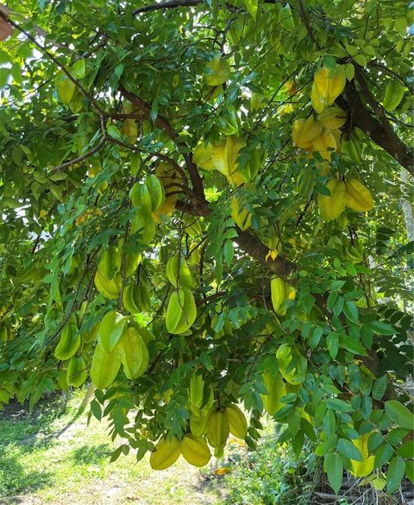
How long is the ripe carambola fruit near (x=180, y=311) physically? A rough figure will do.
0.1 metres
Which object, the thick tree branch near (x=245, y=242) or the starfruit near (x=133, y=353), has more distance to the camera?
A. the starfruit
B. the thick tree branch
B. the thick tree branch
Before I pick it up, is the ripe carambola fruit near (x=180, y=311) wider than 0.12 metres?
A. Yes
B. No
B. No
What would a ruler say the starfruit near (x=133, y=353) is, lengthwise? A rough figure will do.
0.1 metres
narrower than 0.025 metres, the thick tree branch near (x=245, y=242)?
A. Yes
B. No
B. No
